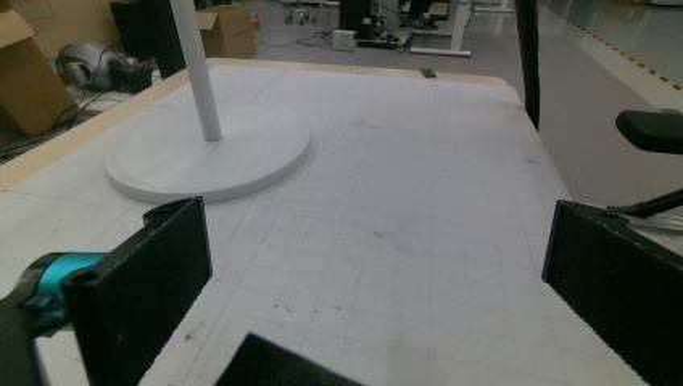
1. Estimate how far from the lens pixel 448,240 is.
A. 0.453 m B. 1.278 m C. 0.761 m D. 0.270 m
D.
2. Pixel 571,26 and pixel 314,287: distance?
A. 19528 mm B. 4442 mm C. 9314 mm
B.
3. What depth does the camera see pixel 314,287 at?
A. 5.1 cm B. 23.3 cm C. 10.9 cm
B.
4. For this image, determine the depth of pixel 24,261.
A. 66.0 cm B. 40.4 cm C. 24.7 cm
C.
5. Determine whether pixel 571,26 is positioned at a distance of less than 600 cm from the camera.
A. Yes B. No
A.
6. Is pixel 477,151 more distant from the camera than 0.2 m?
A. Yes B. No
A.
